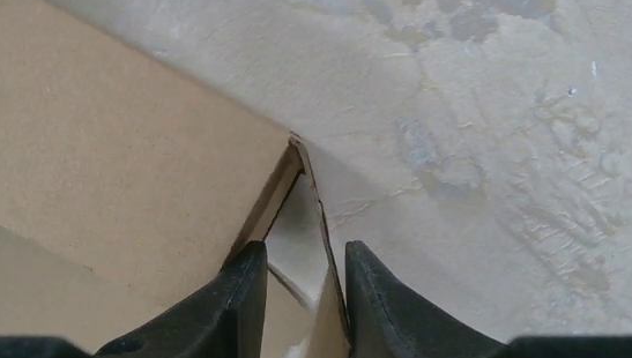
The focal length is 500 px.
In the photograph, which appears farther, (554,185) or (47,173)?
(554,185)

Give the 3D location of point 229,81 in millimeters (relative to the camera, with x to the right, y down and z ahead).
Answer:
(-36, -40, 208)

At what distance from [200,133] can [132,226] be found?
2.6 cm

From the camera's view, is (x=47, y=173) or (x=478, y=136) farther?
(x=478, y=136)

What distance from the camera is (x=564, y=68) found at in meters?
0.215

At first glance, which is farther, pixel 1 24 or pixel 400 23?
pixel 400 23

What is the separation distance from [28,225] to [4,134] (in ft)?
0.067

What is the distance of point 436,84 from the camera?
8.38 inches

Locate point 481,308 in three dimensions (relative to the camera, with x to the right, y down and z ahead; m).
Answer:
(0.076, 0.060, 0.229)

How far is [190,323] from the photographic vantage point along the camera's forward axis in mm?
83

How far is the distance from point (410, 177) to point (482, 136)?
0.035 m

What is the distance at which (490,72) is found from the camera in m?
0.213

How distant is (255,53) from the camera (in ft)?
0.678

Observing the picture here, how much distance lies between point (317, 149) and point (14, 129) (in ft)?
0.408

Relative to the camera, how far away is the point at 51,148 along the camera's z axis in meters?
0.109

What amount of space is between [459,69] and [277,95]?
7.7 cm

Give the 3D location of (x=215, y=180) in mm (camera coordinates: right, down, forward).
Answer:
(-23, 0, 114)

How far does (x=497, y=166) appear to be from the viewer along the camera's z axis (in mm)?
219

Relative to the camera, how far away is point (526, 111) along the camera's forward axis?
21.7cm

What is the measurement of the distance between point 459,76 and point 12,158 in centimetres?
16.8

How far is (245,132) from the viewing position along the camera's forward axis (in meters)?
0.115
